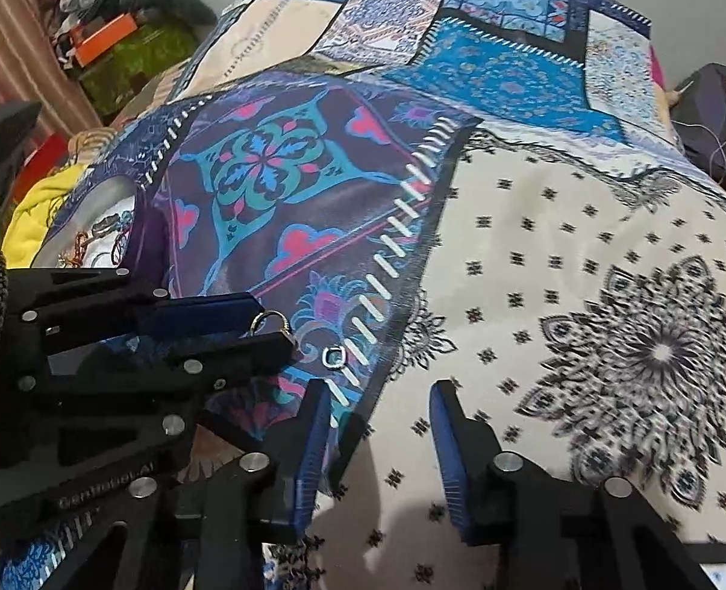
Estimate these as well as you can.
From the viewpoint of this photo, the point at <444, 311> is 155 mm away.
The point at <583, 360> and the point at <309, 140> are 184 mm apart.
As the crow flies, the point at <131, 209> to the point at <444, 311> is 196 mm.
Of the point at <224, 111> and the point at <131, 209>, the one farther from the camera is the point at <224, 111>.
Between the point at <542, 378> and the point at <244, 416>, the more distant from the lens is the point at <244, 416>.
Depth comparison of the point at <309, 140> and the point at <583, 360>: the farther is the point at <309, 140>.
